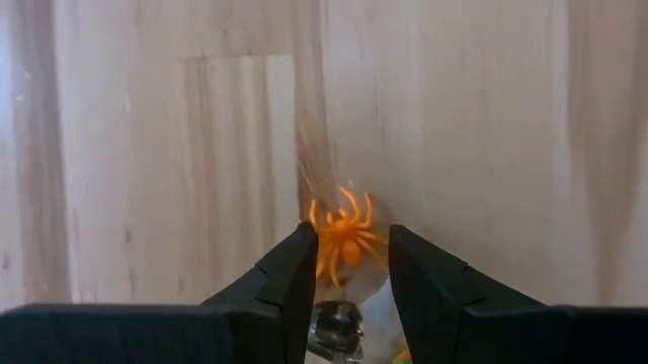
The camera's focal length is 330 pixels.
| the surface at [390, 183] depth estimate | 11.6 centimeters |
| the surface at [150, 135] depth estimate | 12.0 centimeters |
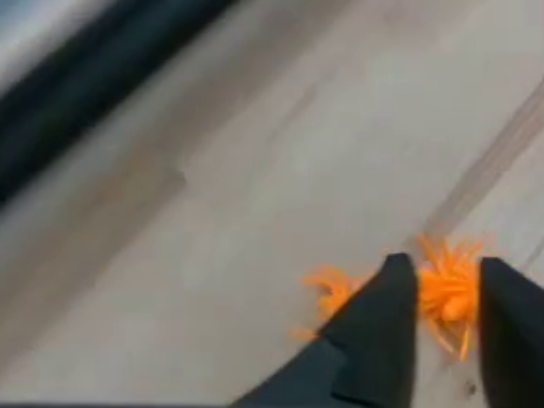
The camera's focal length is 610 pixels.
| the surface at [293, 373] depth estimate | 6.6 centimeters |
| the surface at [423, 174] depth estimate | 17.9 centimeters |
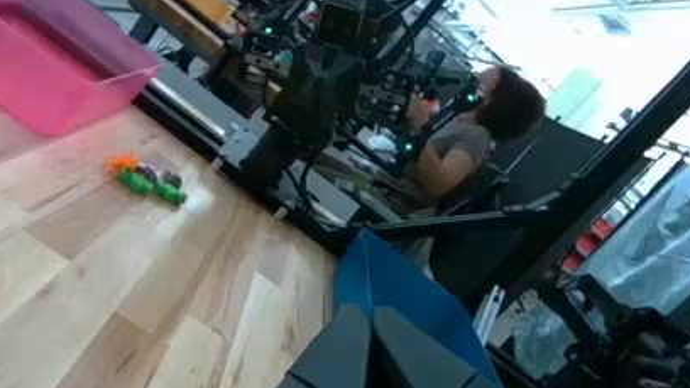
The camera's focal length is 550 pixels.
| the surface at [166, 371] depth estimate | 34.9 centimeters |
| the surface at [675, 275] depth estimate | 248.7 centimeters |
